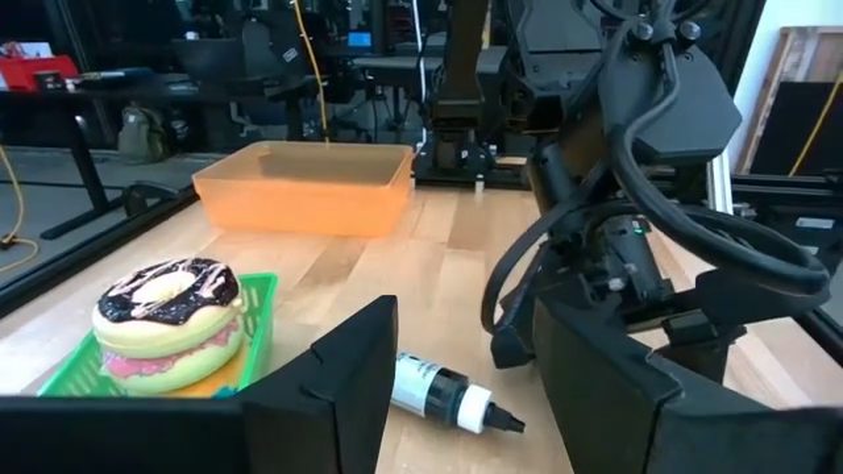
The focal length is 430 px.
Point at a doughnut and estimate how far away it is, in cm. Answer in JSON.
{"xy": [167, 314], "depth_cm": 24.5}
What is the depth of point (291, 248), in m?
0.510
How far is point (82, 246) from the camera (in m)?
0.479
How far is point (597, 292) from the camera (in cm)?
23.9
